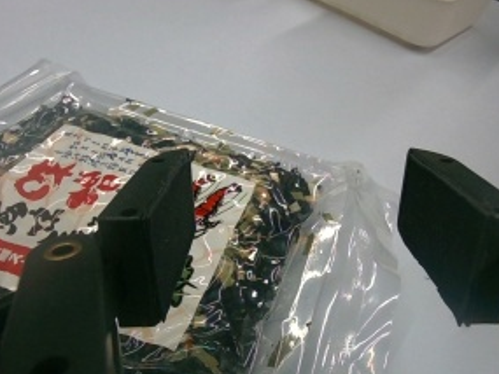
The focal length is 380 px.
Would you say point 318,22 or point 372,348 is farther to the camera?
point 318,22

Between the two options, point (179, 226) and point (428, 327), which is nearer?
point (179, 226)

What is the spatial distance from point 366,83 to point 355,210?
157 millimetres

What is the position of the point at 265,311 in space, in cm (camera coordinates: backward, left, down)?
(-16.4, -0.7, 5.4)

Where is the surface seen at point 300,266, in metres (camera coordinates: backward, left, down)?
(-0.178, -0.024, 0.038)

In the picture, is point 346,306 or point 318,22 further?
point 318,22

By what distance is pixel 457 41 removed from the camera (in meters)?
0.389

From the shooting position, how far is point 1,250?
0.560 ft

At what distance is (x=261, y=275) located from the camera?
17.5 centimetres

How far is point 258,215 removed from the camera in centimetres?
19.6

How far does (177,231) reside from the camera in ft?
0.306

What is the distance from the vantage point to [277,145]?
0.798 ft

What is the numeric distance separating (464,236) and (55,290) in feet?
0.267

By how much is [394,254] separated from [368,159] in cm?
8.3

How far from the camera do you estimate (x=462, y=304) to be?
8.2cm

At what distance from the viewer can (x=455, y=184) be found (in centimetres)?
8.6

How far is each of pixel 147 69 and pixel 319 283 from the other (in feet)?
0.718

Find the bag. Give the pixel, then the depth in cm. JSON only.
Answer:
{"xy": [79, 212], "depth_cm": 18.7}
